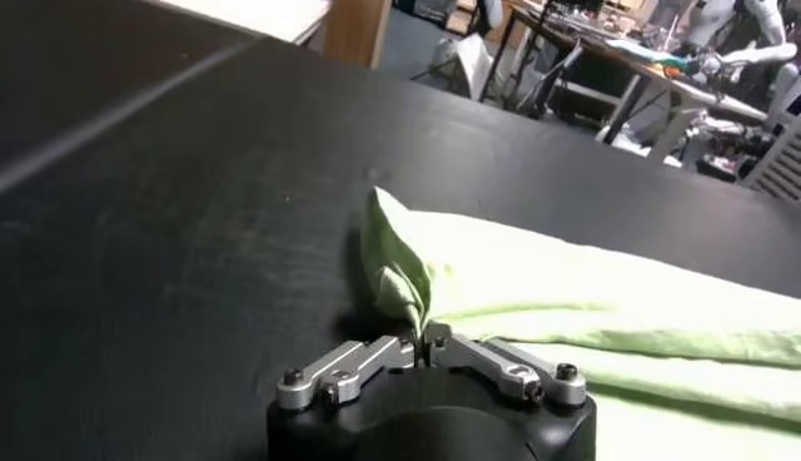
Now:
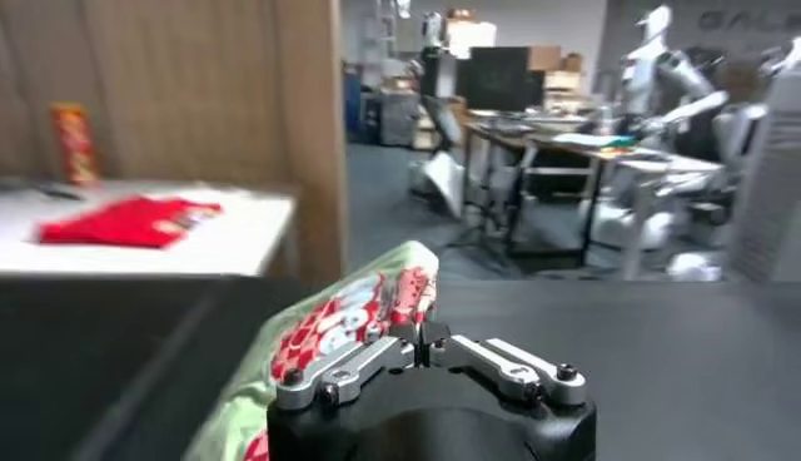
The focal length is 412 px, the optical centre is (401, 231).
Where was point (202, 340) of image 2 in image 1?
[234, 71]
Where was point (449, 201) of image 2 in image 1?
[470, 87]
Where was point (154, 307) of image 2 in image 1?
[180, 32]
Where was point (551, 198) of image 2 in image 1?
[570, 118]
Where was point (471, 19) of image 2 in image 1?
out of view
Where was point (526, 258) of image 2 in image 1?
hidden
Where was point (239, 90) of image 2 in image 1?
out of view
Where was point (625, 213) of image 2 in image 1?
[643, 147]
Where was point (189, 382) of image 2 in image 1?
[221, 98]
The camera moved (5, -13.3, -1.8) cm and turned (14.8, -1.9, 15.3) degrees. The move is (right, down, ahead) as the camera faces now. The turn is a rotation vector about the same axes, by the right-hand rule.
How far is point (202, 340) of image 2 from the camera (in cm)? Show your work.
Match in image 1: (234, 71)
Lens distortion: small
With the camera's turn undone = (234, 71) rotated by (-14.8, 1.9, -15.3) degrees = (237, 229)
Parallax in y = 229 - 340 = -111 px
Pixels from centre = 229 - 231 = -2 px
Depth = (focal length * move down - pixels from centre * move ahead) / parallax = (412 * (-13.3) - (-2) * (-1.8)) / (-111) = (-5479.6 - 3.6) / (-111) = -5483.2 / (-111) = 49.4 cm
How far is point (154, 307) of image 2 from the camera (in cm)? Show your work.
Match in image 1: (180, 32)
Lens distortion: small
With the camera's turn undone = (180, 32) rotated by (-14.8, 1.9, -15.3) degrees = (184, 208)
Parallax in y = 208 - 307 = -99 px
Pixels from centre = 208 - 231 = -23 px
Depth = (focal length * move down - pixels from centre * move ahead) / parallax = (412 * (-13.3) - (-23) * (-1.8)) / (-99) = (-5479.6 - 41.4) / (-99) = -5521 / (-99) = 55.8 cm
